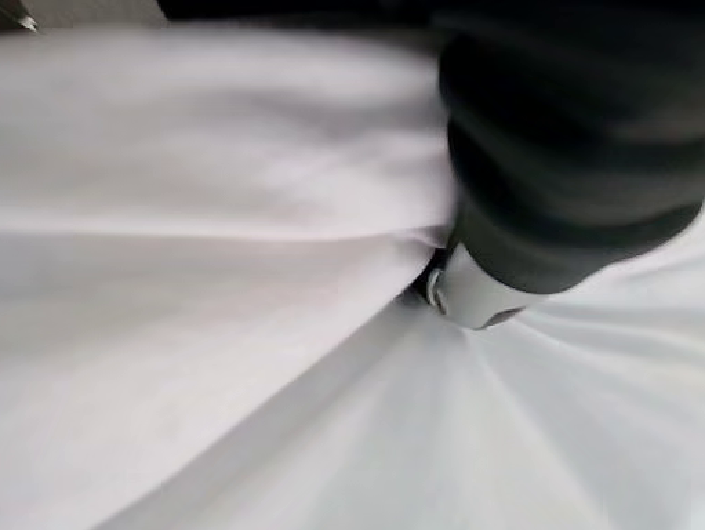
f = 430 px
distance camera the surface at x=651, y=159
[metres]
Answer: That's 0.073 metres.
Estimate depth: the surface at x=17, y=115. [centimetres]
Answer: That's 10.4 centimetres.
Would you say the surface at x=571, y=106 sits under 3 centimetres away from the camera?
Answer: no
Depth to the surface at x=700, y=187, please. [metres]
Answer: Close to 0.079 metres.
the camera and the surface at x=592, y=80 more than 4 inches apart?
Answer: no
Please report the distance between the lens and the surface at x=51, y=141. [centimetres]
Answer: 10.6 centimetres or so.
